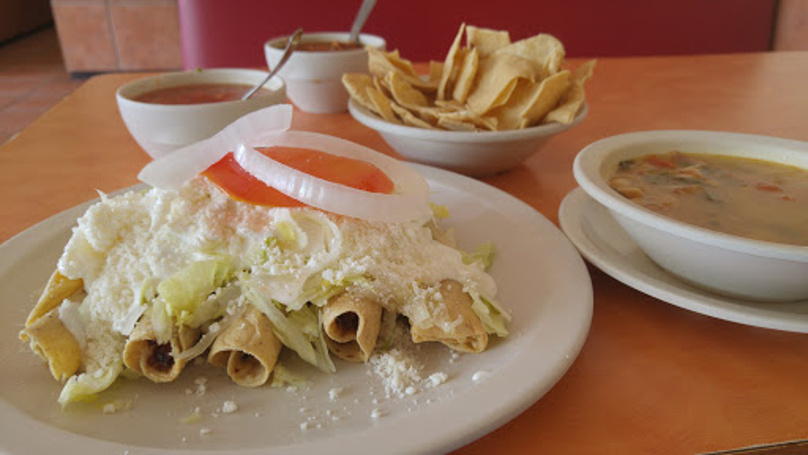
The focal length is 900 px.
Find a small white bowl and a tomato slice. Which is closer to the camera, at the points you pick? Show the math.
Small white bowl: pixel (463, 142), depth ≈ 44.8 cm
Tomato slice: pixel (302, 163), depth ≈ 36.2 cm
Depths: 36.2 < 44.8
Closer to the camera: tomato slice
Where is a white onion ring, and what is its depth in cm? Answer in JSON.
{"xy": [338, 193], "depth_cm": 34.5}
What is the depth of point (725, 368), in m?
0.33
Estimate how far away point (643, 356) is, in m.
0.33
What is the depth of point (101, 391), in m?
0.31
